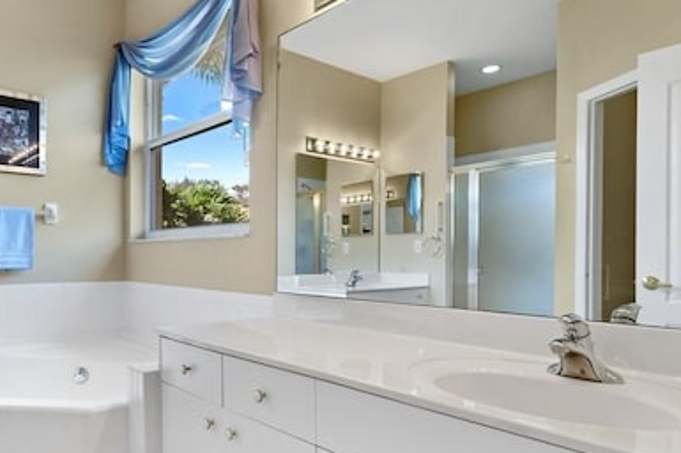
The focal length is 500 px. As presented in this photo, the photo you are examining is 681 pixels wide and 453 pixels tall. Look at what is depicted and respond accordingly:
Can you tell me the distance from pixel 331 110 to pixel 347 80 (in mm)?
117

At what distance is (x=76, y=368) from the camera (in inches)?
90.3

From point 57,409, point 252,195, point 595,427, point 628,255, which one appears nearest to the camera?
point 595,427

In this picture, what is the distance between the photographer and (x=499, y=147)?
1.45m

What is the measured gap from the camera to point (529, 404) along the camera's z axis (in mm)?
1117

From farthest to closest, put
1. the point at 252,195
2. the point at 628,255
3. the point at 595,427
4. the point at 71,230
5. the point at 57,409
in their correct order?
the point at 71,230, the point at 252,195, the point at 57,409, the point at 628,255, the point at 595,427

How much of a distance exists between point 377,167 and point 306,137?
36 cm

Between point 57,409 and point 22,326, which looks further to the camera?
point 22,326

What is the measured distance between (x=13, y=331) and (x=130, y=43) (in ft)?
5.76

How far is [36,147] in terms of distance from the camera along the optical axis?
8.47ft

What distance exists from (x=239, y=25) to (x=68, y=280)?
1737mm

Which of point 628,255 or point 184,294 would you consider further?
point 184,294

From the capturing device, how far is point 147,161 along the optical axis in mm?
3003

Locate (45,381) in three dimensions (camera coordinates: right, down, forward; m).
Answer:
(-1.49, 0.78, 2.28)

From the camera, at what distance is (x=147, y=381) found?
5.19ft

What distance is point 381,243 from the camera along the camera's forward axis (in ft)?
5.60

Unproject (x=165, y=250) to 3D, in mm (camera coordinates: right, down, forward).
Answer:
(-984, 134, 2664)

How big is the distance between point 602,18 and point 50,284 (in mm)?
2712

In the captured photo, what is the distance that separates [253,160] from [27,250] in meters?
1.39

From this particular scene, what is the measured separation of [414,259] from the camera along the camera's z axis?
63.2 inches

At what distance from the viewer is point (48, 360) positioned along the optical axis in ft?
7.54

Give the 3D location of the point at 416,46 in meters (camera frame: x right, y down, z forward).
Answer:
(0.22, -0.55, 1.65)

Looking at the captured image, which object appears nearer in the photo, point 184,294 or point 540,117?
point 540,117
